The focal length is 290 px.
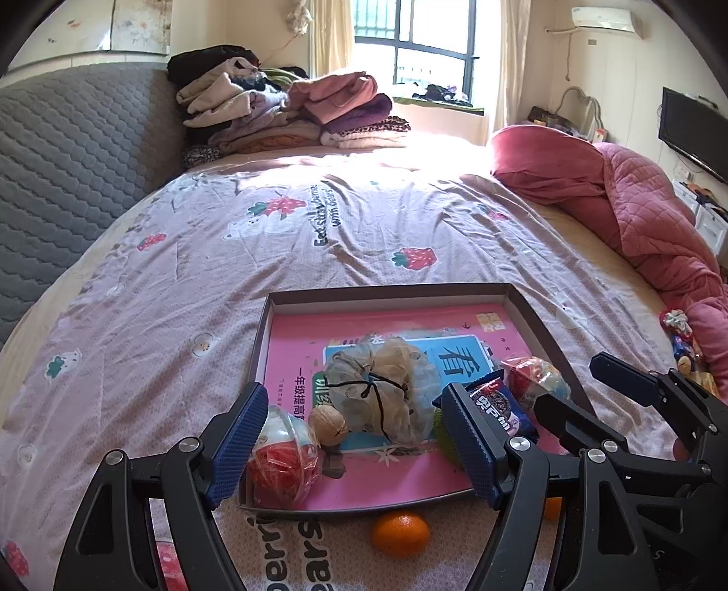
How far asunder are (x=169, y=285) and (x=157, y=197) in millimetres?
475

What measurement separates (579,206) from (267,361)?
2.818ft

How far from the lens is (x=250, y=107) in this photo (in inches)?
35.33

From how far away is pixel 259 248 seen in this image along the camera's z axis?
423 millimetres

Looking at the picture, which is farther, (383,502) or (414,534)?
(383,502)

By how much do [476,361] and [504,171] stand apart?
71.9 cm

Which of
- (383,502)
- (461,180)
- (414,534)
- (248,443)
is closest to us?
(248,443)

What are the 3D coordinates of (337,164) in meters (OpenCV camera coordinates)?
(-0.073, -0.369, 0.741)

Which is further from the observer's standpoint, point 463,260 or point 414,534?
point 463,260

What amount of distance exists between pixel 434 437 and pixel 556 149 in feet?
2.79

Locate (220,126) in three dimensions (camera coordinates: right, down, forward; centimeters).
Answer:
(-59.6, -72.7, 94.5)

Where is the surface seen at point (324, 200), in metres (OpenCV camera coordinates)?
(-0.080, -0.193, 0.557)

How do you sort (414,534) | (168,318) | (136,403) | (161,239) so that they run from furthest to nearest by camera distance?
(161,239) > (168,318) > (136,403) > (414,534)

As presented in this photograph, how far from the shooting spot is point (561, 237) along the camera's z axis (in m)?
0.50

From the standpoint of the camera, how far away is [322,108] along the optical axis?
0.94m

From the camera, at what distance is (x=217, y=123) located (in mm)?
907

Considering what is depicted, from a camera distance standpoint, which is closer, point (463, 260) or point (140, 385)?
point (140, 385)

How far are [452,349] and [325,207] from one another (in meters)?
0.37

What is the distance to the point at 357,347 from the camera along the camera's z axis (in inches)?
9.87

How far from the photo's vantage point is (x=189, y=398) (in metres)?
0.22

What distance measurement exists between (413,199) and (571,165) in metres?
0.53

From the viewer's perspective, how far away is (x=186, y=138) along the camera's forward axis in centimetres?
94.1

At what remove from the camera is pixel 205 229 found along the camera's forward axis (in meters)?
0.46
